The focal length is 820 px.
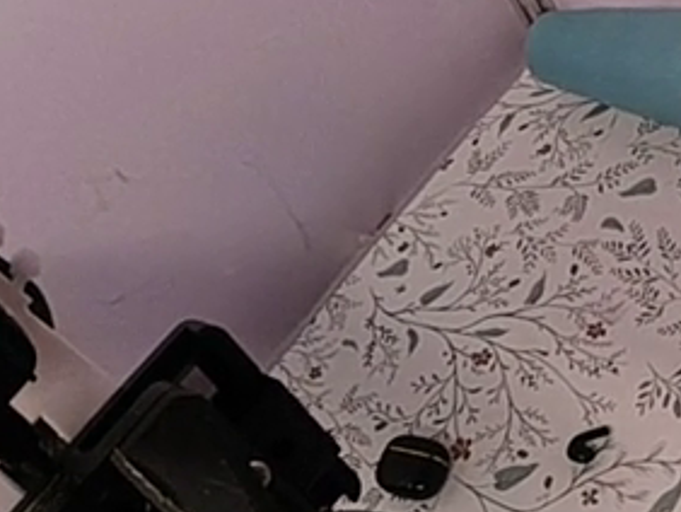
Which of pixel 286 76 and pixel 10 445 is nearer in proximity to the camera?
pixel 10 445

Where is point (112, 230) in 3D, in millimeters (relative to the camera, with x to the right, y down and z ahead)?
(-198, -24, 701)

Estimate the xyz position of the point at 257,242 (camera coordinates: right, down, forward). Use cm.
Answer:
(-7.9, -1.3, 78.0)

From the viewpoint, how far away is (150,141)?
0.698 metres

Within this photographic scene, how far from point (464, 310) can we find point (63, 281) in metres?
0.341

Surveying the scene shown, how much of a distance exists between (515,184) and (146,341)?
14.17 inches

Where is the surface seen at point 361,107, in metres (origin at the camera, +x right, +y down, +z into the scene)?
(0.018, -0.145, 0.802)

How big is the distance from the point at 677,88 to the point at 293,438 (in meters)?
0.480

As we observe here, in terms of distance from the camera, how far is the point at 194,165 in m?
0.726

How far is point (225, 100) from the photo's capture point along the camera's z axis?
0.726 metres

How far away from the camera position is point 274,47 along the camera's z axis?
737 mm

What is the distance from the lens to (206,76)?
2.326 feet

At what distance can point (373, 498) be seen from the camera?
579 millimetres

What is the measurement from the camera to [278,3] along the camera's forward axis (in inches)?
28.58

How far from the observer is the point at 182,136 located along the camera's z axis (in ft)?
2.340

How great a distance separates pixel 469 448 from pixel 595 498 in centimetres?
10.7

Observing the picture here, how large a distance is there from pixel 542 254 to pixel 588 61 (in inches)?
6.74

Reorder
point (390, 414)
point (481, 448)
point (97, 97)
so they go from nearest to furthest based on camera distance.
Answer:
point (481, 448) → point (390, 414) → point (97, 97)

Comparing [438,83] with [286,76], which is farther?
[438,83]

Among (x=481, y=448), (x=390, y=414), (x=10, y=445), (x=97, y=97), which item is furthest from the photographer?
(x=97, y=97)

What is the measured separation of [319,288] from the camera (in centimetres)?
83.1

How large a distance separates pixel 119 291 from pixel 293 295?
7.09 inches

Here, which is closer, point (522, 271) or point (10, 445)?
point (10, 445)
